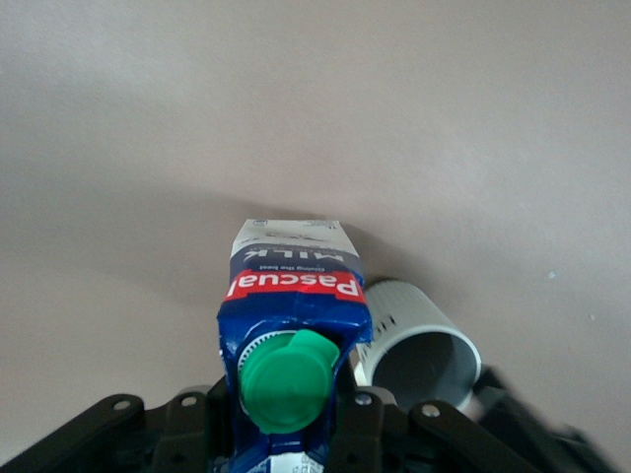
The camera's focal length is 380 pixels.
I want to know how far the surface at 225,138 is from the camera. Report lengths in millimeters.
About 305 millimeters
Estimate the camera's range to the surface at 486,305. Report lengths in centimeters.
About 35.9 centimeters
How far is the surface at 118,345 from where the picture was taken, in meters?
About 0.344 meters
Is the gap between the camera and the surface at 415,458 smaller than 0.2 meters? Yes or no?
Yes
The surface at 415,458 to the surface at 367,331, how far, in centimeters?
About 3.9 centimeters
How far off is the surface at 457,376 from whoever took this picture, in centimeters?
About 27.2 centimeters
